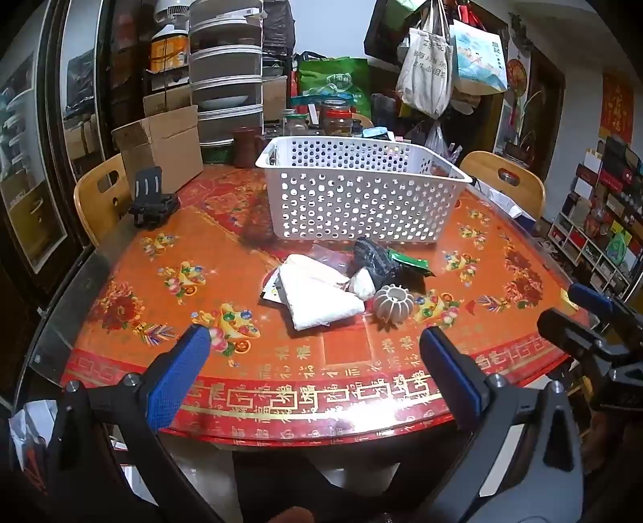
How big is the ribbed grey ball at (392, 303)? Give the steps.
Actual size: about 4.0 cm
Endpoints: (387, 323), (398, 287)
Size in pixels = sqrt((398 - 387)^2 + (323 - 287)^2) = 38 px
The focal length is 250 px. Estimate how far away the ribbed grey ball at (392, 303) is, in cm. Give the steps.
Distance = focal length * actual size / size in pixels = 250 * 4.0 / 38 = 26.3 cm
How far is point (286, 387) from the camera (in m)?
0.202
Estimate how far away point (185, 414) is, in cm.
16.6
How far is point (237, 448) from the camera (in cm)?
16.3
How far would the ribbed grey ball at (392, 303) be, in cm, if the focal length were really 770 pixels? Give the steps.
Distance = focal length * actual size / size in pixels = 770 * 4.0 / 38 = 81.1 cm
